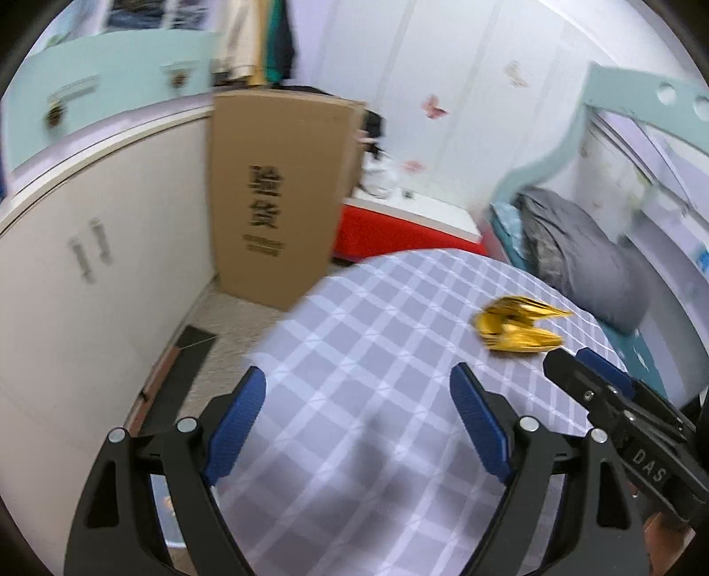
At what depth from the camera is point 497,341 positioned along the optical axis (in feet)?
0.759

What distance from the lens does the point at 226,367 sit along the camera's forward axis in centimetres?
87.3

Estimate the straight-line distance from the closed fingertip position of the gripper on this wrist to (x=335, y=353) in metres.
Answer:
0.079

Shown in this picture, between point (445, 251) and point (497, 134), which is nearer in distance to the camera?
point (445, 251)

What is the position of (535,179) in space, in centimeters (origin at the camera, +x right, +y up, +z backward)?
(100.4, 65.6, -118.7)

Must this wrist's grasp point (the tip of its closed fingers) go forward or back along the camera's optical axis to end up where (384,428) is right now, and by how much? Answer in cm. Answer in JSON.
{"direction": "forward", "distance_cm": 4.0}

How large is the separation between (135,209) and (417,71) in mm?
1296

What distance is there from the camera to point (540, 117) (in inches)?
37.63

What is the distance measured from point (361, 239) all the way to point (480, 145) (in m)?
0.820

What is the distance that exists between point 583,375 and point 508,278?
28.4 centimetres

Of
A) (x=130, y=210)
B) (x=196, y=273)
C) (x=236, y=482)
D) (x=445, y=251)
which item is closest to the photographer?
(x=236, y=482)

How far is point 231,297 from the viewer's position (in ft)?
3.601

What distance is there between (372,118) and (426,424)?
4.127 ft

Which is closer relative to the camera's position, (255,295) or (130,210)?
(130,210)

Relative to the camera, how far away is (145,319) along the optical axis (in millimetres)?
641

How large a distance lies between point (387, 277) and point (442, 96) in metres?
1.274

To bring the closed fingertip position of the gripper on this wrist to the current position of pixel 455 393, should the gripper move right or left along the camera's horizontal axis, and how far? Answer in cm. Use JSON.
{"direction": "right", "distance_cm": 4.2}

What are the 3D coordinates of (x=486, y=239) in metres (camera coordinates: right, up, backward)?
(0.706, 0.311, -1.346)

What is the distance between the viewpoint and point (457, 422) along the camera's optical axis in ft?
0.600

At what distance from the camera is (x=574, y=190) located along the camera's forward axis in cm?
115.4

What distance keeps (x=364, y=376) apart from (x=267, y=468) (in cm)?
9.7

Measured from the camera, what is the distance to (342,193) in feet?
2.823

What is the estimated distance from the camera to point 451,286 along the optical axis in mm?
305

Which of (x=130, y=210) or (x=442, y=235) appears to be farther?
(x=442, y=235)

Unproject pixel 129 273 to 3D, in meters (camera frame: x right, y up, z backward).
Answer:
(-0.598, 0.061, -0.533)

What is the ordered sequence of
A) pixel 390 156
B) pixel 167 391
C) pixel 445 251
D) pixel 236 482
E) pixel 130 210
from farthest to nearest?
pixel 390 156
pixel 167 391
pixel 130 210
pixel 445 251
pixel 236 482

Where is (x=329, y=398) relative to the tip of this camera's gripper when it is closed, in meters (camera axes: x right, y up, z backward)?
(-0.018, -0.036, -0.048)
